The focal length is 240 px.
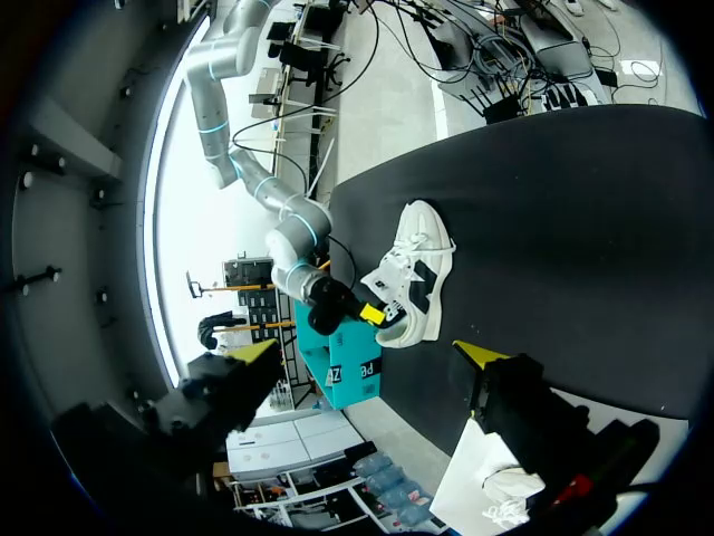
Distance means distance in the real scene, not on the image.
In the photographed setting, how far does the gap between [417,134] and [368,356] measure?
4.951 ft

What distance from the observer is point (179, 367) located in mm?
2479

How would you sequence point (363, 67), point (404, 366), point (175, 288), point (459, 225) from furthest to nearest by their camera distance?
point (175, 288), point (363, 67), point (404, 366), point (459, 225)

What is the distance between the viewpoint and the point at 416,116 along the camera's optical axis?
1.461 m

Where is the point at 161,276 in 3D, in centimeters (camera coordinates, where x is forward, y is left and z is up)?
(236.0, 278.1, -19.0)

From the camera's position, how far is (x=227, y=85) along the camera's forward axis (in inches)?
94.59

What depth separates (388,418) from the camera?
2018mm

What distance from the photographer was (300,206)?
546mm

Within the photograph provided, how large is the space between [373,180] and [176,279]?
3.194 metres

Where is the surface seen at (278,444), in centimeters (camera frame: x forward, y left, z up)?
(227.9, 111.8, -242.6)

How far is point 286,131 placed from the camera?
2.993 meters

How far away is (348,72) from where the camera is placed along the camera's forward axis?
7.647 ft

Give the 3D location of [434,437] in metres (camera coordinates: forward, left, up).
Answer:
(0.447, -0.180, -0.435)

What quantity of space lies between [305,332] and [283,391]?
2.848 metres

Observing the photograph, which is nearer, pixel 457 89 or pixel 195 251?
pixel 457 89

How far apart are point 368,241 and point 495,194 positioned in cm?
41.1

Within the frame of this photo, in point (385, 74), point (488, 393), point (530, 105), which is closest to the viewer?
point (488, 393)

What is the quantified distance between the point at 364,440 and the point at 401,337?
305.5 cm

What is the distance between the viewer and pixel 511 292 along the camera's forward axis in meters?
0.306

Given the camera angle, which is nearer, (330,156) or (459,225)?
(459,225)

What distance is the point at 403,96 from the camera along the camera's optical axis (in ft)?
5.097

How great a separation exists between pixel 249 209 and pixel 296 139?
1.283m

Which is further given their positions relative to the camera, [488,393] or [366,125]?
[366,125]
